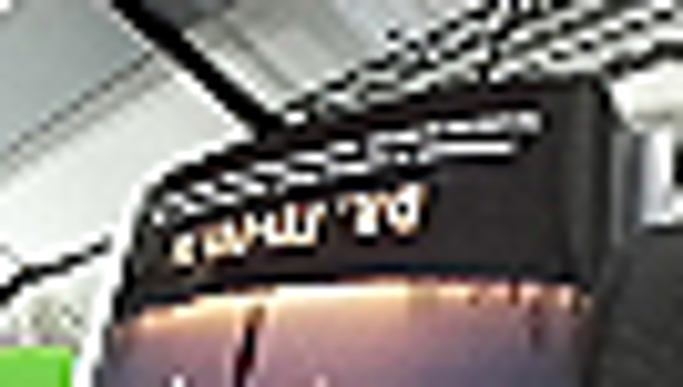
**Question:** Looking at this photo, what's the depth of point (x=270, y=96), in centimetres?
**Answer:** 92.7 centimetres

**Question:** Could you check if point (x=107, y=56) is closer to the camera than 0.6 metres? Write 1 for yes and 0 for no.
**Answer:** 0

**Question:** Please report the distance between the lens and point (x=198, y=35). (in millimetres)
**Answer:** 896 millimetres

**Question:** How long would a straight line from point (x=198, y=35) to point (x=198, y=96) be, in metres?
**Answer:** 0.101 metres

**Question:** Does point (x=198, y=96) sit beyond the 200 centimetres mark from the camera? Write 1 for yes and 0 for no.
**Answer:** 0

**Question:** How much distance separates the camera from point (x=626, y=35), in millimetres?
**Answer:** 650 millimetres

